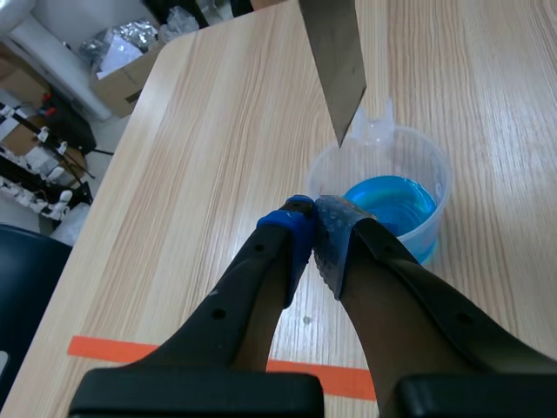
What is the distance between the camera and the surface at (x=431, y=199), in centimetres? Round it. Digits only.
24
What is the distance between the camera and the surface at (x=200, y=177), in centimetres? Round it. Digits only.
41
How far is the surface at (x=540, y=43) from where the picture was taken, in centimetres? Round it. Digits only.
33
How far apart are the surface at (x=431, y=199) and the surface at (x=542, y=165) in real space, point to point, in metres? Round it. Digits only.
0.11
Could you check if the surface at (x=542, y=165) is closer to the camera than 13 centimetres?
No
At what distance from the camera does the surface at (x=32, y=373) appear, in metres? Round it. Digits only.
0.36
